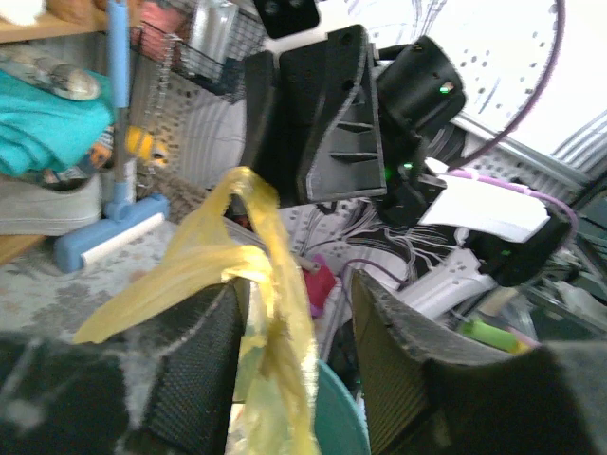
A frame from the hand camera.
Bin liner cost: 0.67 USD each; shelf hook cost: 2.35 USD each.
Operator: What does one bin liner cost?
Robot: 0.67 USD
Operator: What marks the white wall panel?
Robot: rows of small holes
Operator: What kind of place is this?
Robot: a cluttered robotics workspace
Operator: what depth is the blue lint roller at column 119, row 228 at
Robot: The blue lint roller at column 119, row 228 sits about 67.3 cm away.
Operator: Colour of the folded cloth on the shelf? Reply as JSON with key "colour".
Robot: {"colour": "teal"}
